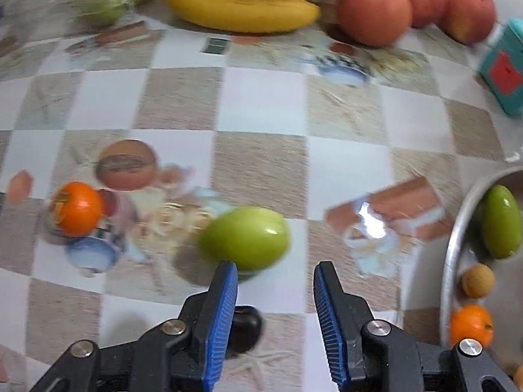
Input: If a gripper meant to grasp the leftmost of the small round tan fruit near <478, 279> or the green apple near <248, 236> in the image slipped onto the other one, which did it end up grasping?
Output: the small round tan fruit
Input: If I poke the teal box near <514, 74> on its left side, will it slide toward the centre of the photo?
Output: no
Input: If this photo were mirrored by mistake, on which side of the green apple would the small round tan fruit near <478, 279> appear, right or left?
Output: left
